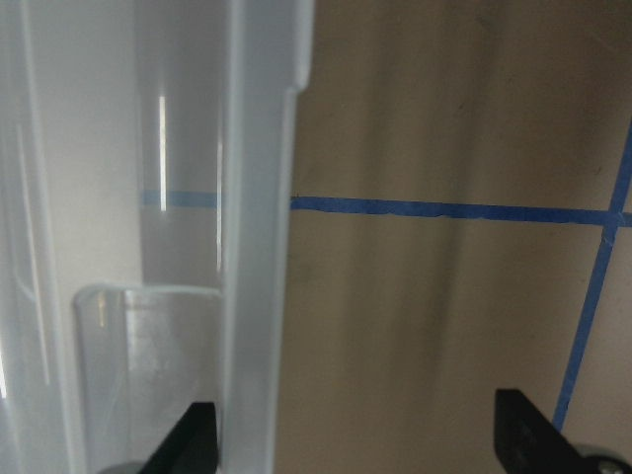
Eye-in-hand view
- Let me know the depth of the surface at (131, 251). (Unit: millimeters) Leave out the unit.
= 301
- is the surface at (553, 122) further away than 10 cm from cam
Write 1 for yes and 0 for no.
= 1
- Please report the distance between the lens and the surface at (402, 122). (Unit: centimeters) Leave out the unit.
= 28.3
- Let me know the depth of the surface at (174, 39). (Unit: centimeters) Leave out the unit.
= 26.4
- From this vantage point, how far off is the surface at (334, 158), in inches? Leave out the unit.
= 11.4
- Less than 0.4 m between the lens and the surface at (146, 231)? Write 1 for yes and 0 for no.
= 1
